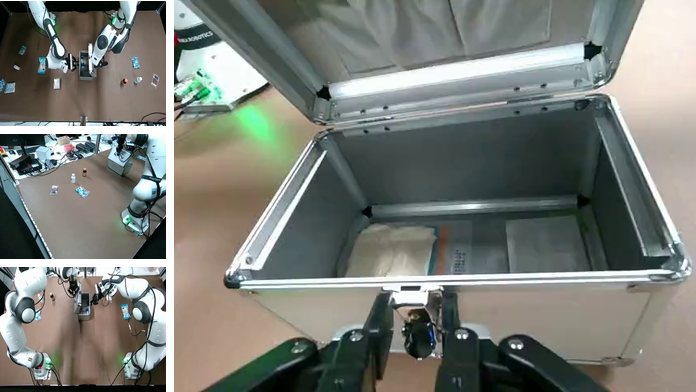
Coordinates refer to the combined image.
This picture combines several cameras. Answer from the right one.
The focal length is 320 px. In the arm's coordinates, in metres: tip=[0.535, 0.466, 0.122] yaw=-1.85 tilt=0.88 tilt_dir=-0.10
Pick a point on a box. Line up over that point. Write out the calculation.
Box: pixel (418, 249)
Going straight down, the gripper lands at: (418, 307)
Offset right in the picture ≈ -0.032 m
Offset up in the picture ≈ 0.108 m
Picture right, in the arm's axes = (cos(yaw), sin(yaw)) = (cos(-1.85), sin(-1.85)) = (-0.276, -0.961)
Picture up, in the arm's axes = (-sin(yaw), cos(yaw)) = (0.961, -0.276)
Move = offset right × picture right + offset up × picture up = -0.032 × (-0.276, -0.961) + 0.108 × (0.961, -0.276) = (0.113, 0.001) m
Goal = tip + move = (0.535, 0.466) + (0.113, 0.001) = (0.648, 0.467) m
Length of the move = √(0.113² + 0.001²) = 0.113 m
Lined up to begin with (within 0.02 m)? 0.113 ≥ 0.02, so no
